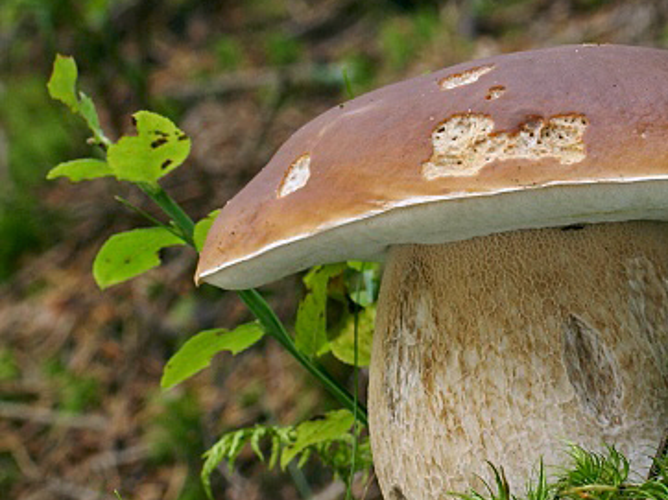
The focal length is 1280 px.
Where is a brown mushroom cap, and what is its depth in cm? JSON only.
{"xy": [536, 161], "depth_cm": 25.3}
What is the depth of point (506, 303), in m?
0.30
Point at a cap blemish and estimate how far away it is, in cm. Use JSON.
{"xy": [493, 146], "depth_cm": 25.8}
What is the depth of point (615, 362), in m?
0.30
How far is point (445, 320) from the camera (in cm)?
30.2
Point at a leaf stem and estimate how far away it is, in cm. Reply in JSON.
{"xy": [296, 353], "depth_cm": 34.5}
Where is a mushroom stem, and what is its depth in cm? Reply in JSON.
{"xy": [528, 362], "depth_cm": 29.5}
